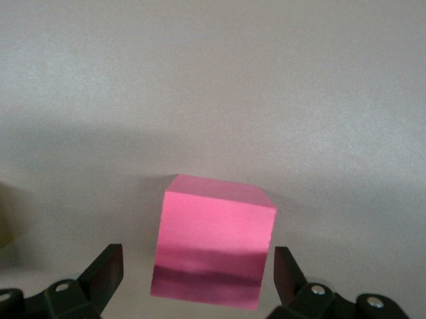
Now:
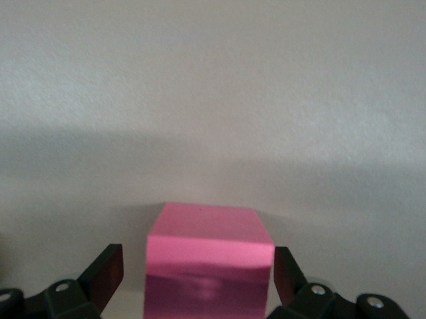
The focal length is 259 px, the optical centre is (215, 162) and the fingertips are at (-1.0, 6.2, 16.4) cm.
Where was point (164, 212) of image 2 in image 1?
[177, 180]
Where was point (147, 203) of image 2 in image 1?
[160, 174]
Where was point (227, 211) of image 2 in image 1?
[235, 186]
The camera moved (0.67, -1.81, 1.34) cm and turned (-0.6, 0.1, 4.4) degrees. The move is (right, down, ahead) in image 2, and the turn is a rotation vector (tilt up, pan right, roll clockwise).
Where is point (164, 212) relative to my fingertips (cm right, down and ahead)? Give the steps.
In image 1: (177, 180)
Lens distortion: small
Without the rotation = (177, 180) rotated by (0.6, -0.1, -4.4) degrees = (178, 180)
Disparity in y = 180 - 212 = -32 px
Pixels from centre = 180 - 162 = 18 px
Depth = (focal length · move down - pixels from centre · move ahead) / disparity = (259 · (-1.81) - 18 · 1.34) / (-32) = (-468.79 - 24.12) / (-32) = -492.91 / (-32) = 15.4 cm
Right of the camera = (x - centre x) · depth / focal length = (164 - 215) · 15.4 / 259 = -3.0 cm
Down from the camera = (y - centre y) · depth / focal length = (212 - 162) · 15.4 / 259 = 3.0 cm
From the fingertips = (right, down, depth) - fingertips = (-3.0, 3.0, 15.4) - (-1.0, 6.2, 16.4) = (-2.0, -3.2, -1.0) cm
Between the fingers? no
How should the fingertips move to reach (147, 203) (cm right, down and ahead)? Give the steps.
In image 1: (160, 174)
Lens distortion: small
Without the rotation = (160, 174) rotated by (0.6, -0.1, -4.4) degrees = (161, 175)
Disparity in y = 175 - 203 = -28 px
Pixels from centre = 175 - 162 = 13 px
Depth = (focal length · move down - pixels from centre · move ahead) / disparity = (259 · (-1.81) - 13 · 1.34) / (-28) = (-468.79 - 17.42) / (-28) = -486.21 / (-28) = 17.4 cm
Right of the camera = (x - centre x) · depth / focal length = (147 - 215) · 17.4 / 259 = -4.6 cm
Down from the camera = (y - centre y) · depth / focal length = (203 - 162) · 17.4 / 259 = 2.8 cm
From the fingertips = (right, down, depth) - fingertips = (-4.6, 2.8, 17.4) - (-1.0, 6.2, 16.4) = (-3.6, -3.4, 1.0) cm
Between the fingers? no
